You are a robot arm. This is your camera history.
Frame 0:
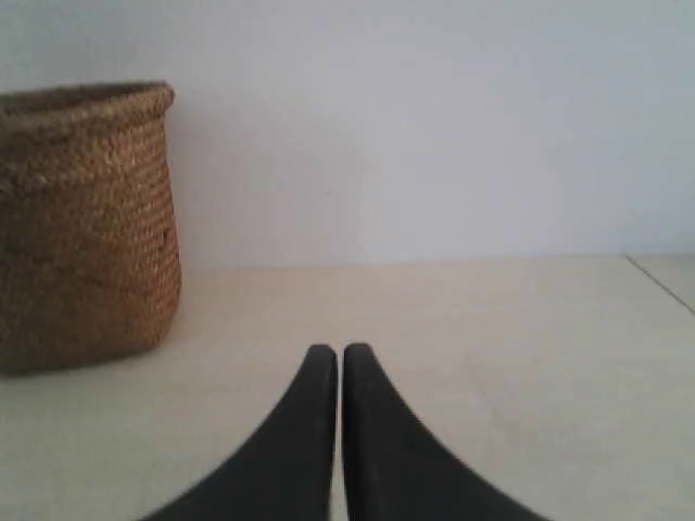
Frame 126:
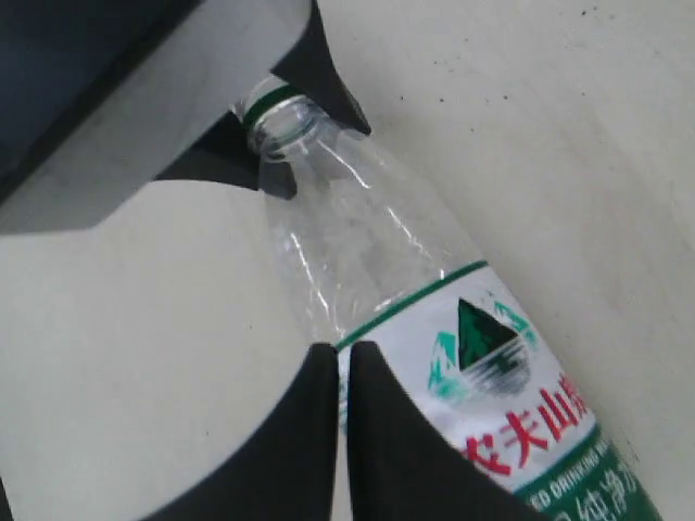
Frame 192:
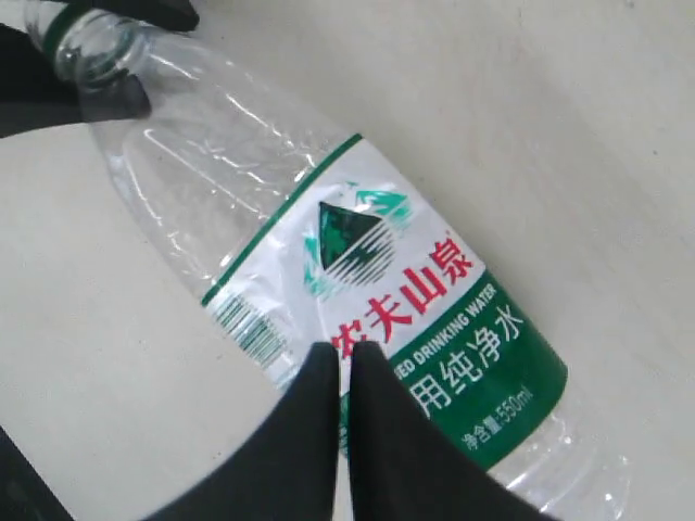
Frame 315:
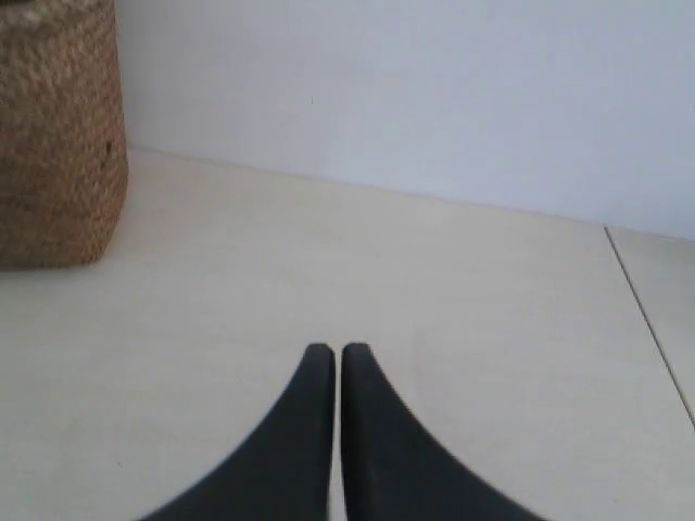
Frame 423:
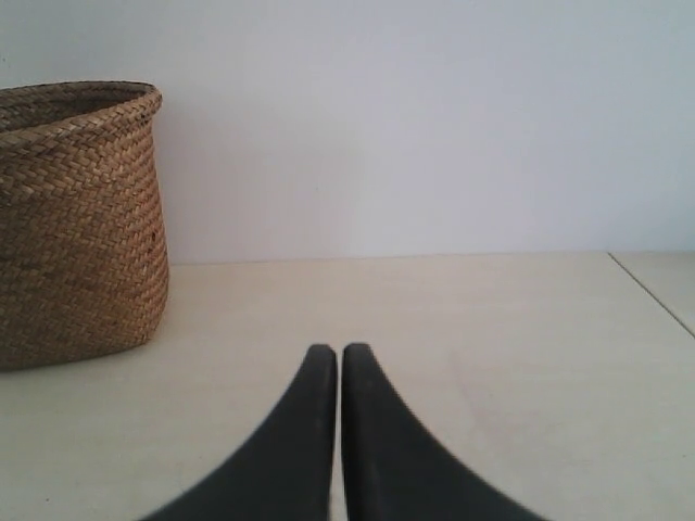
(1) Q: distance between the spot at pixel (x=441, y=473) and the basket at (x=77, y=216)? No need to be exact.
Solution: Approx. 46 cm
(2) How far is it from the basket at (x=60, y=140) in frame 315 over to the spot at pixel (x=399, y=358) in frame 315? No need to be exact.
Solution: Approx. 32 cm
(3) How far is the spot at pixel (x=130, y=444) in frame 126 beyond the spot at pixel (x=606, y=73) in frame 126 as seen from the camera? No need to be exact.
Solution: Approx. 6 cm
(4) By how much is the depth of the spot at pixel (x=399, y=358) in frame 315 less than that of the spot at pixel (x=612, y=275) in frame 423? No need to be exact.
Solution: 17 cm
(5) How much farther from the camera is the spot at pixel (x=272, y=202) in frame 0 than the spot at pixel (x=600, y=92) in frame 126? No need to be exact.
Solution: 48 cm
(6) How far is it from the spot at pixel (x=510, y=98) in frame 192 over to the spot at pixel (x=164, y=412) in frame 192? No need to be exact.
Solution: Approx. 20 cm
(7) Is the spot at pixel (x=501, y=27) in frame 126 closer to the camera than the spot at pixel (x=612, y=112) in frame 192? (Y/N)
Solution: N
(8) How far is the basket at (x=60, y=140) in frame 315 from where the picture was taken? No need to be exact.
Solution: Approx. 40 cm
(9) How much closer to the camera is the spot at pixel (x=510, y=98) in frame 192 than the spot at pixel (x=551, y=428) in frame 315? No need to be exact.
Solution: 29 cm
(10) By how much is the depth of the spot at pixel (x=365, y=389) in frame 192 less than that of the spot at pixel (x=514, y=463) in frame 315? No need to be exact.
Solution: 33 cm
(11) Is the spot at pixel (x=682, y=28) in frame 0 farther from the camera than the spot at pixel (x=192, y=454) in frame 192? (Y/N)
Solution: Y
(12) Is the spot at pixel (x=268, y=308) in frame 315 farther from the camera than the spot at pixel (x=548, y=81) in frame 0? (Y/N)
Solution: N
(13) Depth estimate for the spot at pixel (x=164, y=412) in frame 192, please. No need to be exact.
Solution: Approx. 25 cm
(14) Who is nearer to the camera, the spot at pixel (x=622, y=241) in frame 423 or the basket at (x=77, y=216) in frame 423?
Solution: The basket at (x=77, y=216) in frame 423
